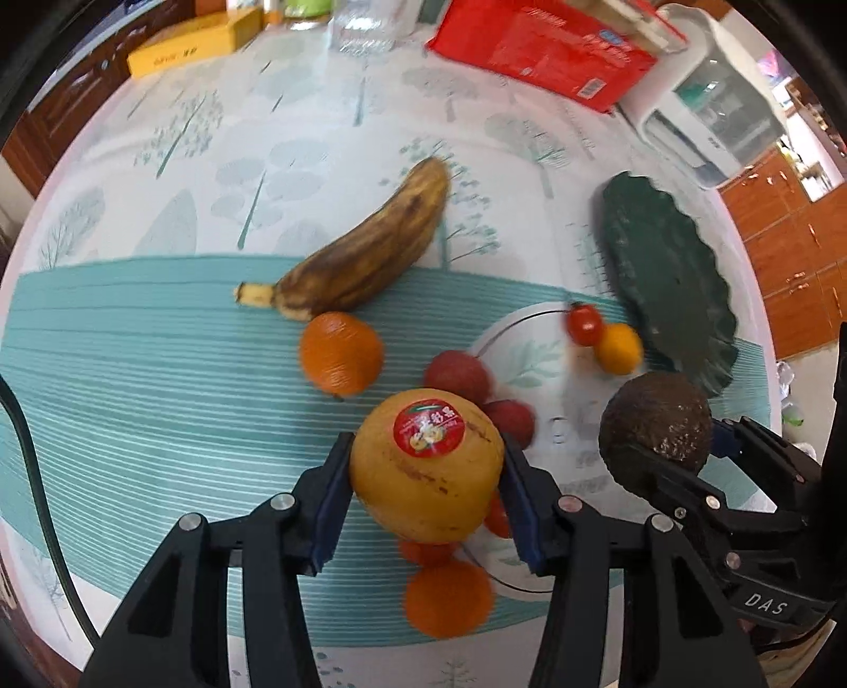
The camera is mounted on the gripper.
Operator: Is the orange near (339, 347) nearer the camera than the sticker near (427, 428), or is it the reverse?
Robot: The sticker
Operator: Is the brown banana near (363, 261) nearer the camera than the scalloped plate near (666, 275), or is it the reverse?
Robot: The brown banana
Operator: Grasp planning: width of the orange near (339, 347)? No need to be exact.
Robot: Around 39 millimeters
